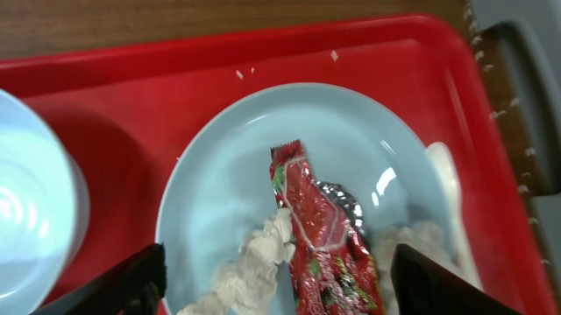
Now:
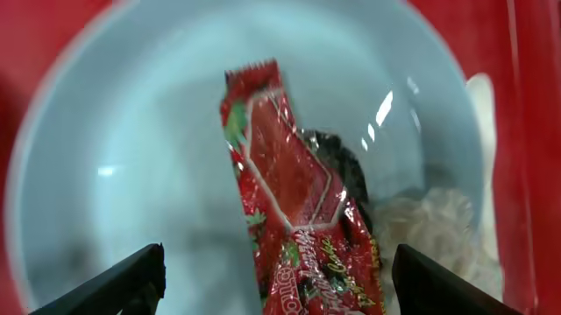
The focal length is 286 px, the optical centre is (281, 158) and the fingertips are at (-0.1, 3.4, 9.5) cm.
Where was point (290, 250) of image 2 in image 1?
[313, 265]
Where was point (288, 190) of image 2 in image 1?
[311, 221]
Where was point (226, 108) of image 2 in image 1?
[272, 169]
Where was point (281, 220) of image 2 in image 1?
[307, 243]
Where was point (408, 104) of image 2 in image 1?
[390, 164]
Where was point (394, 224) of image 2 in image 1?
[385, 245]
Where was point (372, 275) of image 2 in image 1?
[373, 283]
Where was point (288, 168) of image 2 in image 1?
[310, 206]
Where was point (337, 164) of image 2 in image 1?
[342, 202]
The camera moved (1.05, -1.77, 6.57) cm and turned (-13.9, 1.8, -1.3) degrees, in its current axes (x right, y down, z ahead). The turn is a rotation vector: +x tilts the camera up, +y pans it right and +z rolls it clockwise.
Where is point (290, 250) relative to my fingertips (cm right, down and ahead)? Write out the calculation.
In image 1: (313, 265)
Lens distortion: small
Corrected for the turn = (313, 265) rotated by (13.9, -1.8, 1.3) degrees = (301, 192)
Disparity in y = 192 - 250 = -58 px
Pixels from centre = 192 - 158 = 34 px
Depth = (focal length * move down - pixels from centre * move ahead) / disparity = (286 * (-1.77) - 34 * 6.57) / (-58) = (-506.22 - 223.38) / (-58) = -729.6 / (-58) = 12.6 cm
Right of the camera = (x - centre x) * depth / focal length = (290 - 281) * 12.6 / 286 = 0.4 cm
Down from the camera = (y - centre y) * depth / focal length = (250 - 158) * 12.6 / 286 = 4.1 cm
Offset = (right, down, depth) - fingertips = (0.4, 4.1, 12.6) - (-0.1, 3.4, 9.5) = (0.5, 0.7, 3.1) cm
Is that point where the fingertips would close? no
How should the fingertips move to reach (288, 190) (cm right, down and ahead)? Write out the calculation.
In image 1: (311, 221)
Lens distortion: small
Corrected for the turn = (311, 221) rotated by (13.9, -1.8, 1.3) degrees = (301, 151)
Disparity in y = 151 - 190 = -39 px
Pixels from centre = 151 - 158 = -7 px
Depth = (focal length * move down - pixels from centre * move ahead) / disparity = (286 * (-1.77) - (-7) * 6.57) / (-39) = (-506.22 - (-45.99)) / (-39) = -460.23 / (-39) = 11.8 cm
Right of the camera = (x - centre x) * depth / focal length = (288 - 281) * 11.8 / 286 = 0.3 cm
Down from the camera = (y - centre y) * depth / focal length = (190 - 158) * 11.8 / 286 = 1.3 cm
Offset = (right, down, depth) - fingertips = (0.3, 1.3, 11.8) - (-0.1, 3.4, 9.5) = (0.4, -2.1, 2.3) cm
Is that point where the fingertips would close? no
